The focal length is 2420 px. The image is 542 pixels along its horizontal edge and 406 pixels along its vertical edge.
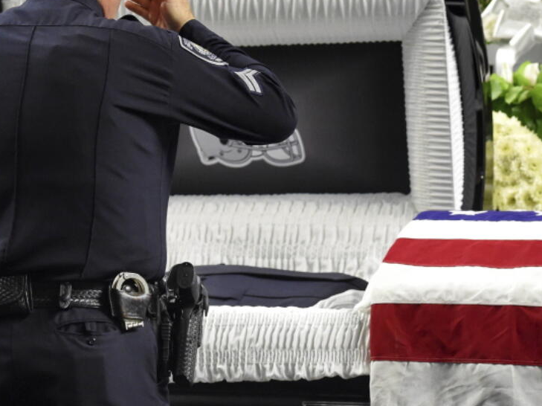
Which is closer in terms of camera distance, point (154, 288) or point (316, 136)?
point (154, 288)

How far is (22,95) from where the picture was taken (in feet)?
10.4

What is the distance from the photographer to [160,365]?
3368mm

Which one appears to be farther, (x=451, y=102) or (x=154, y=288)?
(x=451, y=102)

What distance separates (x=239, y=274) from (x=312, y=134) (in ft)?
2.50

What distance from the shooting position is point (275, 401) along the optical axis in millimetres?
4159

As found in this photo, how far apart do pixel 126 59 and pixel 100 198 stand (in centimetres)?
20

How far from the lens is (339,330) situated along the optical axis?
4.04 metres

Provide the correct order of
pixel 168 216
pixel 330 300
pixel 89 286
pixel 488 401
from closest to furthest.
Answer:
1. pixel 89 286
2. pixel 488 401
3. pixel 330 300
4. pixel 168 216

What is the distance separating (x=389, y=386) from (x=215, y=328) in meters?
0.41

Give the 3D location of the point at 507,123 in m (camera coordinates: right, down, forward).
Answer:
(0.58, -0.20, 5.97)

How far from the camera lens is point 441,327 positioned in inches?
151

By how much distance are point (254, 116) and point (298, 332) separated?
2.73 feet

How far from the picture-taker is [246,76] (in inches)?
132

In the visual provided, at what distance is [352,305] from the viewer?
474cm

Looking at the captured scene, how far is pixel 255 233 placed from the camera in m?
5.86

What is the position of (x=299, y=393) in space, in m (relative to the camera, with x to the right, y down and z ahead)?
(0.05, 0.33, 4.13)

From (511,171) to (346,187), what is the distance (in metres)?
0.44

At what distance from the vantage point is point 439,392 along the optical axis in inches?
150

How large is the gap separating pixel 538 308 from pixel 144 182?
2.62ft

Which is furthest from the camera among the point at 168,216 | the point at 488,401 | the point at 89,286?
the point at 168,216

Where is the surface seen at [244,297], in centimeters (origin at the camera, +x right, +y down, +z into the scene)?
(-6, 20, 503)

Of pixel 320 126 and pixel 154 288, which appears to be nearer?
pixel 154 288
